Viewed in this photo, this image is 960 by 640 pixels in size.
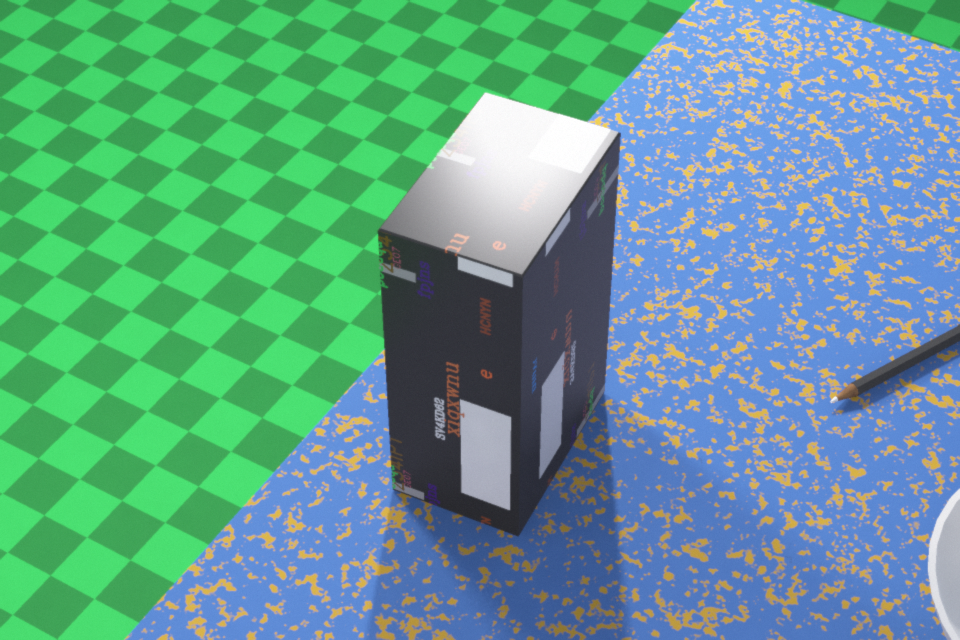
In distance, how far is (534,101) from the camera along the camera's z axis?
80.31 inches

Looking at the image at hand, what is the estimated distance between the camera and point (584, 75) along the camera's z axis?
2.073m

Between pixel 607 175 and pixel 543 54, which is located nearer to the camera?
pixel 607 175

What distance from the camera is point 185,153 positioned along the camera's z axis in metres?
1.979

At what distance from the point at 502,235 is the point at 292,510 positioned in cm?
18.4

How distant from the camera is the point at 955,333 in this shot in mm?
902

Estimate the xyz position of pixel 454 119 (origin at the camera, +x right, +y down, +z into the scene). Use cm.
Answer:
(-2.8, -21.7, 201.8)

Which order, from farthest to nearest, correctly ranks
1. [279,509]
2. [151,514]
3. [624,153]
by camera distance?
[151,514], [624,153], [279,509]

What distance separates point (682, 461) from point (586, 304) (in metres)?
0.098

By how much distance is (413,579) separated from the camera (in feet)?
2.648

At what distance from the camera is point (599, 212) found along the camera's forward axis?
0.781 m

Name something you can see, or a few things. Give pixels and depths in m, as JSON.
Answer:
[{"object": "box", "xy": [498, 308], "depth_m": 0.730}]

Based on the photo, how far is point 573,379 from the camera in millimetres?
826

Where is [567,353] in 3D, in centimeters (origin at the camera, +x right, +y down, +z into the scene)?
(3.8, 1.4, 80.3)

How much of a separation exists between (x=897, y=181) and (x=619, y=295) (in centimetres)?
17.6

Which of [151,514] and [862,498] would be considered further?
[151,514]

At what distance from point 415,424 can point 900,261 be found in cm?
29.3

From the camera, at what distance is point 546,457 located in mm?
824
